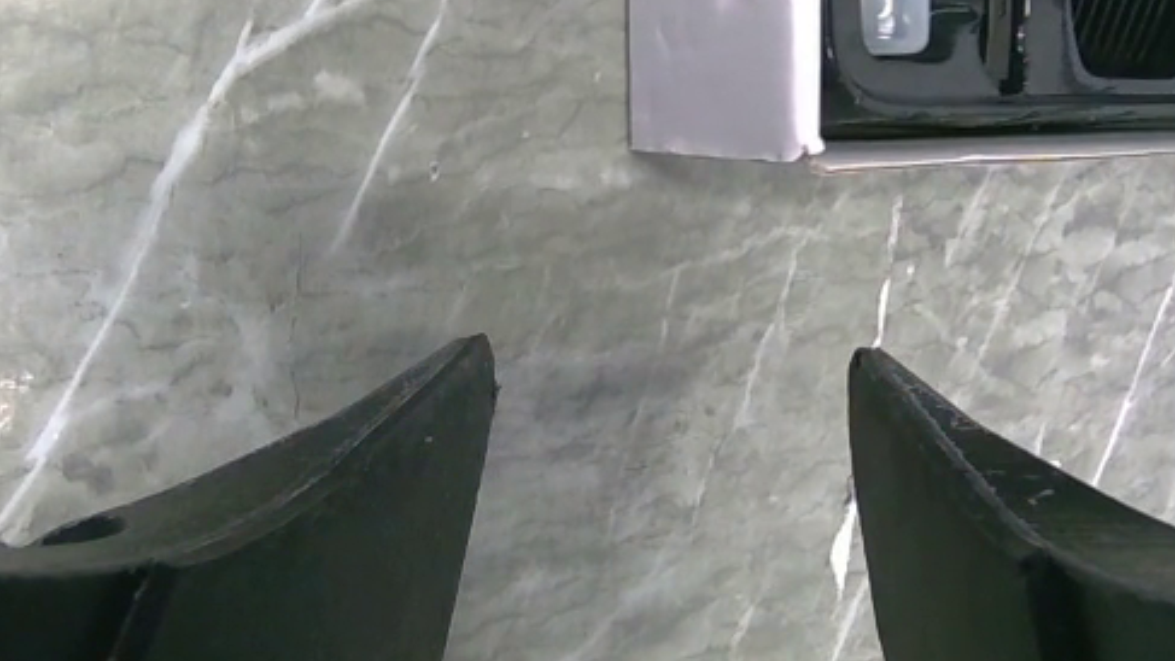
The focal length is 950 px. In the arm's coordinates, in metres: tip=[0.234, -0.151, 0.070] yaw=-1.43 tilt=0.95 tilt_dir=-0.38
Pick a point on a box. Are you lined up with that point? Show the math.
Box: pixel (734, 6)
Spot straight below the gripper: (517, 310)
Gap right in the picture ≈ 0.020 m
Gap up in the picture ≈ 0.059 m
Picture right, in the arm's axes = (cos(yaw), sin(yaw)) = (cos(-1.43), sin(-1.43)) = (0.140, -0.990)
Picture up, in the arm's axes = (-sin(yaw), cos(yaw)) = (0.990, 0.140)
Move = gap right × picture right + gap up × picture up = 0.020 × (0.140, -0.990) + 0.059 × (0.990, 0.140) = (0.061, -0.012) m
New position = tip + move = (0.234, -0.151) + (0.061, -0.012) = (0.295, -0.163) m
Length of the move = √(0.061² + (-0.012)²) = 0.062 m
Lined up (within 0.02 m)? 0.062 ≥ 0.02, so no
